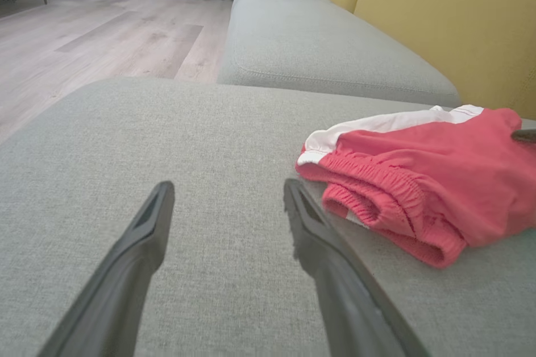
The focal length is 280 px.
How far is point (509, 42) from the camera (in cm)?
55.6
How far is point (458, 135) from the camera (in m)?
0.254
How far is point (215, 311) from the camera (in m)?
0.168
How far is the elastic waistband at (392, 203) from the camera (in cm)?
19.4
